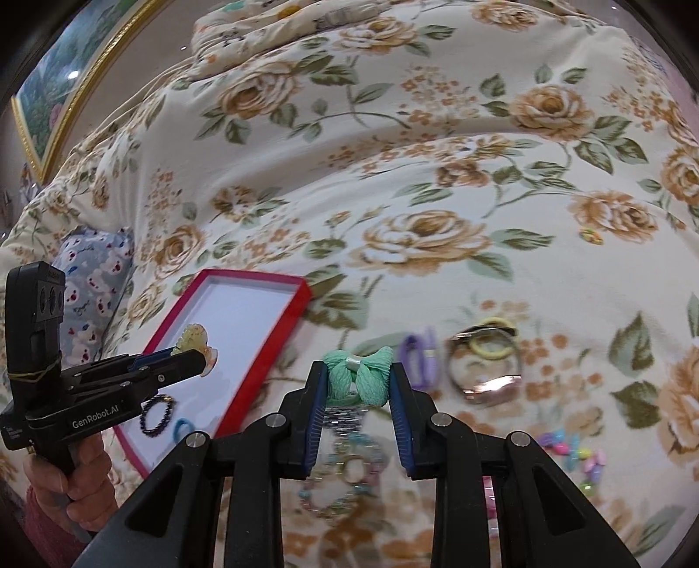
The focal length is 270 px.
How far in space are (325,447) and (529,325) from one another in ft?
0.624

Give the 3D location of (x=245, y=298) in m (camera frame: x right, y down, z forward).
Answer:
(-0.148, -0.002, 0.343)

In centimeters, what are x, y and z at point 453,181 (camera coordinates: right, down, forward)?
(14.6, -17.4, 35.2)

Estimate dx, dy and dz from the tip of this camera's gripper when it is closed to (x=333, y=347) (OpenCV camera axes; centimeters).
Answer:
(-2.1, 0.8, 12.3)

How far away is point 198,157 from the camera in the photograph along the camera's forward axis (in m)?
0.451

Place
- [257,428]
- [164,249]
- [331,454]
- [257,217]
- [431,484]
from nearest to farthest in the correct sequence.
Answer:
[257,428], [431,484], [331,454], [257,217], [164,249]

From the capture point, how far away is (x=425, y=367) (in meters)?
0.187

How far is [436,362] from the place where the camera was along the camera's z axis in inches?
7.99

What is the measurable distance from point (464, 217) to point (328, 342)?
215 millimetres

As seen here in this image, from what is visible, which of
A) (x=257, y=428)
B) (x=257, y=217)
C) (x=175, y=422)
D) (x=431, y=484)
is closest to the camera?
(x=257, y=428)

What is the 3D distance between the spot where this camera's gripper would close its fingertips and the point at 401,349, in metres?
0.093

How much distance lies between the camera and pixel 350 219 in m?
0.376

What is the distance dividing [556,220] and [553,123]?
286 mm

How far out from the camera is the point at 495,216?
283 millimetres

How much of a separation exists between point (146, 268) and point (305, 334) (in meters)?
0.589

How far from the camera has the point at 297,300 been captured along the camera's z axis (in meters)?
0.284

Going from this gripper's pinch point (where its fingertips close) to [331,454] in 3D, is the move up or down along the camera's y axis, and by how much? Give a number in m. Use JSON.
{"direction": "down", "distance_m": 0.080}

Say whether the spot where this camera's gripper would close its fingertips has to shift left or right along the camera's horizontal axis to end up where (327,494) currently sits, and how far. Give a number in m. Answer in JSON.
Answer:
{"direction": "left", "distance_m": 0.021}

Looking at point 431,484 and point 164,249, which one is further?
point 164,249

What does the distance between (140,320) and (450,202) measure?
0.657 metres

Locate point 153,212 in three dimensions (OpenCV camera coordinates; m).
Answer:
(-0.510, -0.221, 0.514)

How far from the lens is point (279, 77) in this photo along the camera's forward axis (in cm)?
37.9

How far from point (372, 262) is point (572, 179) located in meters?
0.342

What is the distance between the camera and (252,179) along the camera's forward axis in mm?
482

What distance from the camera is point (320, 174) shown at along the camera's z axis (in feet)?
1.587

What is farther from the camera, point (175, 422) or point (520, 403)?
point (175, 422)

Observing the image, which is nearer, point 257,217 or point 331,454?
point 331,454
